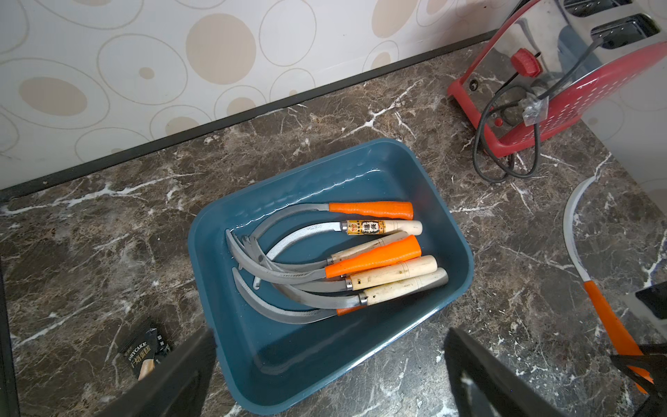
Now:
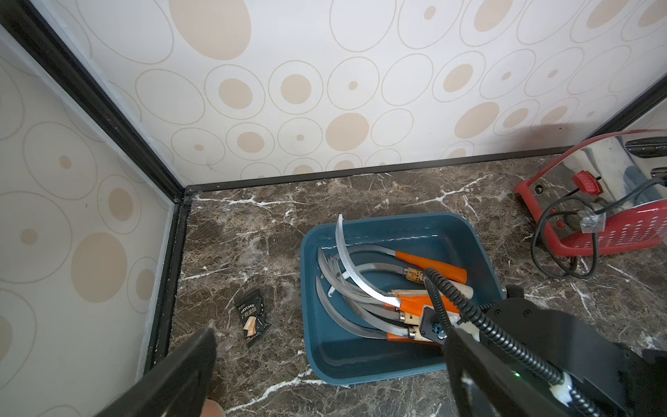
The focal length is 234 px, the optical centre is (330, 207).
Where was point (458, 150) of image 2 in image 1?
[381, 55]
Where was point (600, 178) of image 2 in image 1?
[539, 54]
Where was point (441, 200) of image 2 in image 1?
[371, 125]
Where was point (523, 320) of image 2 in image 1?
moved
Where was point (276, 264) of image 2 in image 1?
[170, 272]
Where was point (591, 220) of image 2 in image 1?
[533, 109]
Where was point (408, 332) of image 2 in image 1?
[358, 299]
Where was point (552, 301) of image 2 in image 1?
[497, 207]
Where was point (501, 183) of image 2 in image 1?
[432, 88]
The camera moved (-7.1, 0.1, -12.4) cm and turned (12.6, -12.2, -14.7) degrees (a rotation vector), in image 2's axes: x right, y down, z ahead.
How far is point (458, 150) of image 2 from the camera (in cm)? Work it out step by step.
Same point in image 1: (381, 55)
Lens distortion: small, but non-square pixels can throw off triangulation
Depth ~ 67.3 cm
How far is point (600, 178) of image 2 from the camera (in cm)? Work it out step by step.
Same point in image 1: (539, 54)
Lens distortion: small, but non-square pixels can throw off triangulation
Depth ~ 43.4 cm
